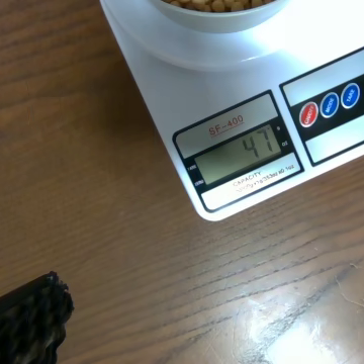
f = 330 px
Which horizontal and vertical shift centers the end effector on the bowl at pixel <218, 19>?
left 1 mm, then up 73 mm
